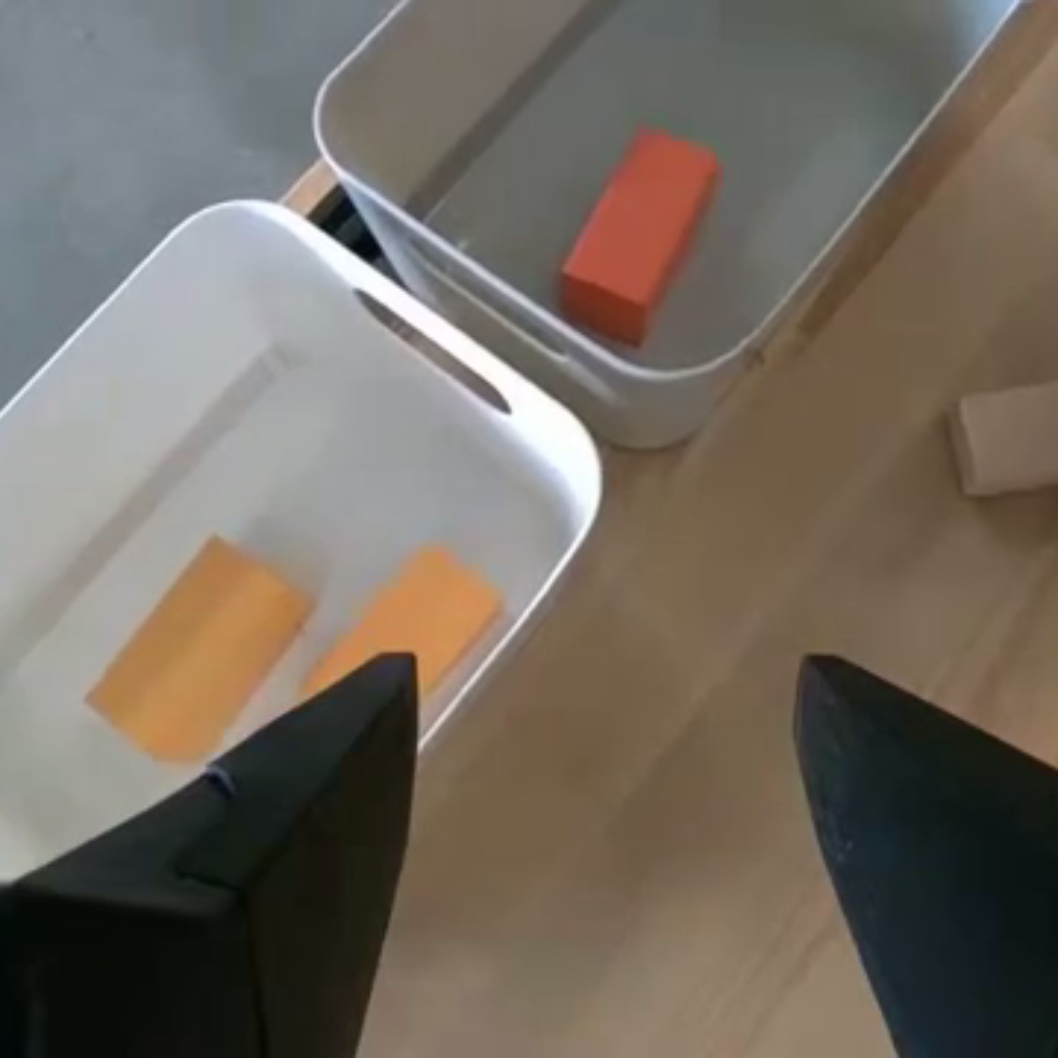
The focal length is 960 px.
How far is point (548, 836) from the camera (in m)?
0.280
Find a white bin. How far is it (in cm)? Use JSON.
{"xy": [239, 412], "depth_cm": 31.8}
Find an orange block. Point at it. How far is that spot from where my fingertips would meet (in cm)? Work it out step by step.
Where the fingertips would meet: at (624, 704), depth ≈ 11.0 cm
Orange block: at (636, 236), depth ≈ 29.7 cm
Forward = object depth − fingertip depth = 29.7 − 11.0 = 18.7 cm
Right of the fingertips ≈ 2.1 cm
Down from the fingertips ≈ -11.3 cm
Total distance = √(forward² + right² + down²) = √(18.7² + 2.1² + (-11.3)²) = 21.9 cm
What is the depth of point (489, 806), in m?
0.284
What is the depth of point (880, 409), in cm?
31.0
